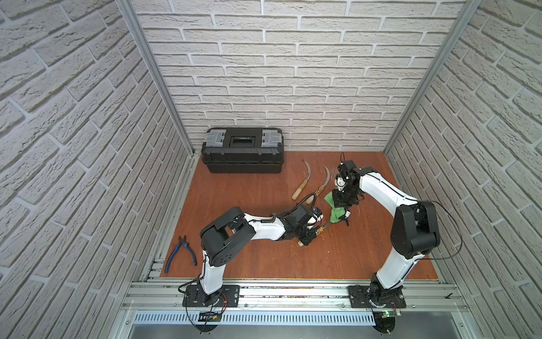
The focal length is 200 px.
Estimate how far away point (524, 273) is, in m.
0.564
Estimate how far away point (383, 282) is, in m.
0.642
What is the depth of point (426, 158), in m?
0.935
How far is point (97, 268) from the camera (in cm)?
62.8
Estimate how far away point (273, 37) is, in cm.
80.0
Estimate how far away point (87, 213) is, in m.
0.586
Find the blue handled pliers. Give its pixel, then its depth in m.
(181, 242), 0.872 m
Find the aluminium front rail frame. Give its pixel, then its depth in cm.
(267, 309), 74.1 cm
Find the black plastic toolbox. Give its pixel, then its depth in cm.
(224, 150), 99.7 cm
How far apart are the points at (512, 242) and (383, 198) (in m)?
0.399
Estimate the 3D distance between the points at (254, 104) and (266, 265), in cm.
75.1
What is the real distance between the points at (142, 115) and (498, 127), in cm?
123.7
